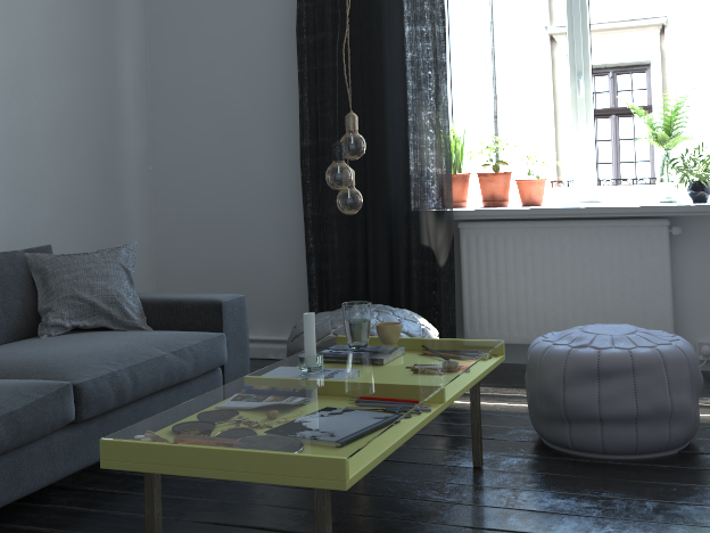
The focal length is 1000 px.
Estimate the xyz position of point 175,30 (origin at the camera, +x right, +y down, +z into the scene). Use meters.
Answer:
(-1.00, -1.31, 5.47)

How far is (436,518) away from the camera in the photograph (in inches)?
116

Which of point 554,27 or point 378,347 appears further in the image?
point 378,347

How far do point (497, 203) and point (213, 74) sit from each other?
170 cm

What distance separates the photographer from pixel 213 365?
12.9 feet

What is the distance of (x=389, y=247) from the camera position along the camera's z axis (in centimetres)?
501

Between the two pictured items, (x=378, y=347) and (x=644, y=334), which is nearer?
(x=644, y=334)

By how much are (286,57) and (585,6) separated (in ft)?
5.23

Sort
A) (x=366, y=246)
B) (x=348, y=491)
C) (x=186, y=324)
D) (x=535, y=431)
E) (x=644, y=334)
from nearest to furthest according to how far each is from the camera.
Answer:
(x=348, y=491)
(x=644, y=334)
(x=535, y=431)
(x=186, y=324)
(x=366, y=246)

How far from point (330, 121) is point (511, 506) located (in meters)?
2.50

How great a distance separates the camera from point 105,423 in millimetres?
3347

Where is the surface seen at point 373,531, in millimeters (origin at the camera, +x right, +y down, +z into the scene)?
(51, 711, 2855)

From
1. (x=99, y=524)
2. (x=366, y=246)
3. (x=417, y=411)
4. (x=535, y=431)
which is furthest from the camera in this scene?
(x=366, y=246)

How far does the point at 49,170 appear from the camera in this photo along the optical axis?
480 cm

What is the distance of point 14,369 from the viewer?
3.35 metres

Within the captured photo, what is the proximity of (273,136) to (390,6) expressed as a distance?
0.97 metres

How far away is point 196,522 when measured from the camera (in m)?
2.99

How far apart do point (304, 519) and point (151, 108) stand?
10.6ft

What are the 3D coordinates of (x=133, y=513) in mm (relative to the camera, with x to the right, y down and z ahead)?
(-652, 717, 3078)

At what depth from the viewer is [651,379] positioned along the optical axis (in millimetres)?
3381

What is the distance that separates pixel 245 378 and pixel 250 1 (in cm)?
524

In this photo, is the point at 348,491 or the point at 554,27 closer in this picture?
the point at 348,491

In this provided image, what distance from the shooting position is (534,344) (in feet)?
12.0
